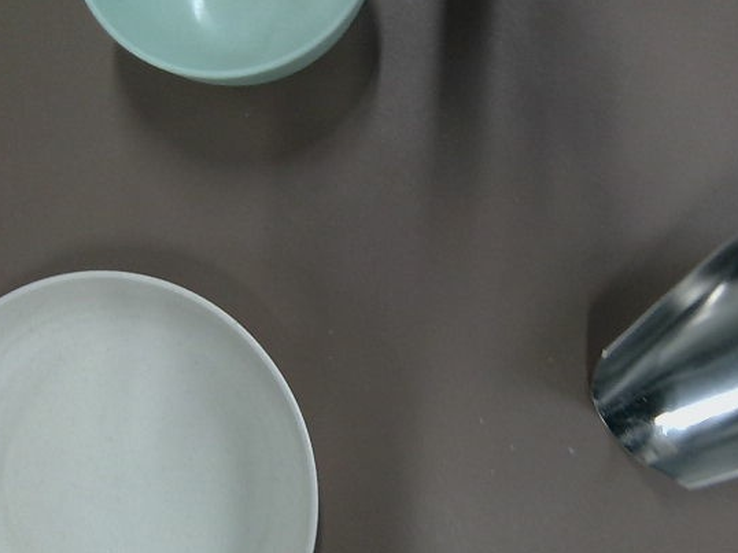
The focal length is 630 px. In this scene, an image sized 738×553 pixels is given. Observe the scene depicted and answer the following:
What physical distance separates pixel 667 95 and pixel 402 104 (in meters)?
0.127

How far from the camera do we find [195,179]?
32.0cm

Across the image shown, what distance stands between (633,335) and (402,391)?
109 millimetres

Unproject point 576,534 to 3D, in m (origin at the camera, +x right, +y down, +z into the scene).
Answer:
(0.097, 0.121, 0.297)

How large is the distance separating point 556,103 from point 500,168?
0.042 meters

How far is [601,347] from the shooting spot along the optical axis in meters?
0.299

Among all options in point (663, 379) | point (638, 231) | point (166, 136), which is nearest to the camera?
point (663, 379)

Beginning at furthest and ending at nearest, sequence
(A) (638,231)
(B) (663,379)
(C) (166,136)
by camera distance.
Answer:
1. (C) (166,136)
2. (A) (638,231)
3. (B) (663,379)

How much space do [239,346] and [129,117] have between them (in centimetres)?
13.1

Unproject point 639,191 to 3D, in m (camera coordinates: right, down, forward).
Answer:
(0.130, -0.041, 0.300)

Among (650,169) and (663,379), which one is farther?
(650,169)

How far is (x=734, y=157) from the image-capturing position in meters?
0.297

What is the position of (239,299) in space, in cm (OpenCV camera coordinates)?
(-6.4, 1.2, 31.7)

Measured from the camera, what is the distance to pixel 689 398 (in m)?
0.277

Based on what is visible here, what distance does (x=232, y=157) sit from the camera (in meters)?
0.319

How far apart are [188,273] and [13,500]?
14.3 cm

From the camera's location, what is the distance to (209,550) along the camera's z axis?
12.21 inches

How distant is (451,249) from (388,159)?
0.054 metres

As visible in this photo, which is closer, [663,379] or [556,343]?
[663,379]

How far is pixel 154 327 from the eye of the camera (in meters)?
0.315

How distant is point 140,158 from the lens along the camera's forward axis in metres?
0.323

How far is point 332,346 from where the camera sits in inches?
12.25
